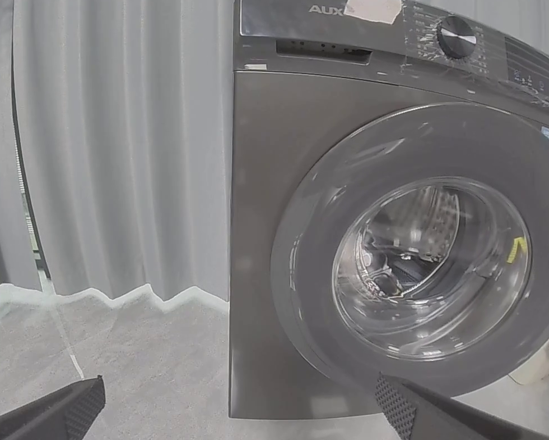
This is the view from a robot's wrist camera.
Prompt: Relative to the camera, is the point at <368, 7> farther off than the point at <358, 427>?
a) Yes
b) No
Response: b)

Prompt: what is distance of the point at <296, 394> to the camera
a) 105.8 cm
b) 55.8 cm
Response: b)

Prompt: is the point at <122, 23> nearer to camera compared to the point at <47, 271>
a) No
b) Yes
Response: b)

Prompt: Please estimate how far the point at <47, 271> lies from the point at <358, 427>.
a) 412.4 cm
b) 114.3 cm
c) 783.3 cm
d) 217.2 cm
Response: b)

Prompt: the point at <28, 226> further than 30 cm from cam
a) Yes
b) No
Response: a)

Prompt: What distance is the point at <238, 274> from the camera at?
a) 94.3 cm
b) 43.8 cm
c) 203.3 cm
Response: b)

